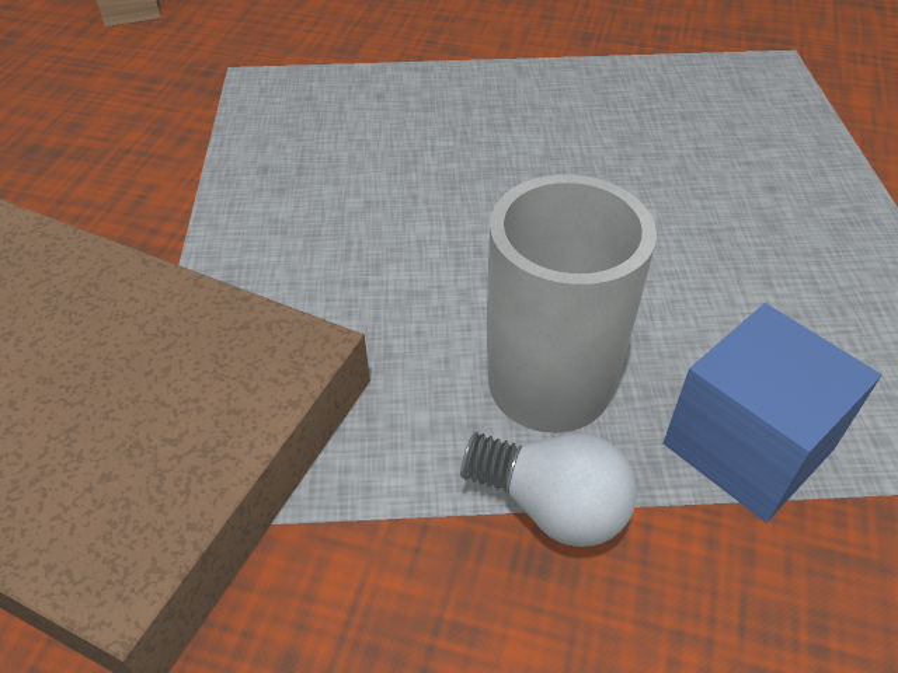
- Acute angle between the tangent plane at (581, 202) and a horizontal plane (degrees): 90
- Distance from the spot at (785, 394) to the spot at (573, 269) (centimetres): 8.5
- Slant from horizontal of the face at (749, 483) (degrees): 90
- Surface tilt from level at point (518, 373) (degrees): 88
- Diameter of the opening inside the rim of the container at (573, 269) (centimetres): 4.3
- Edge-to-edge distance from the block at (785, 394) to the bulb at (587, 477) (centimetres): 2.8
